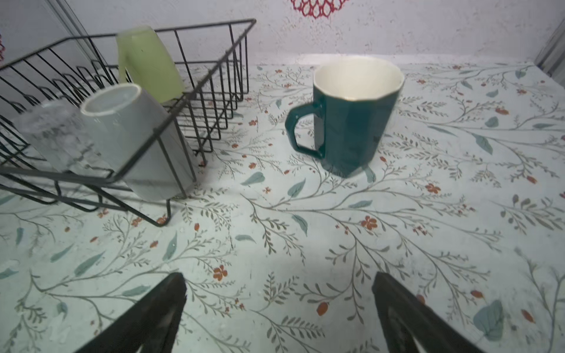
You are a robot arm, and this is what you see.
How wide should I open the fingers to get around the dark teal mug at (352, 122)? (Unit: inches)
roughly 3.1in
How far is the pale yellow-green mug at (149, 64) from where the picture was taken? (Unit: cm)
roughly 34.2cm
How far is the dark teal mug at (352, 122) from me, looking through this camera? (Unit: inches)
roughly 7.1in
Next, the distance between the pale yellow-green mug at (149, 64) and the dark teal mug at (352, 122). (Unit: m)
roughly 0.360m
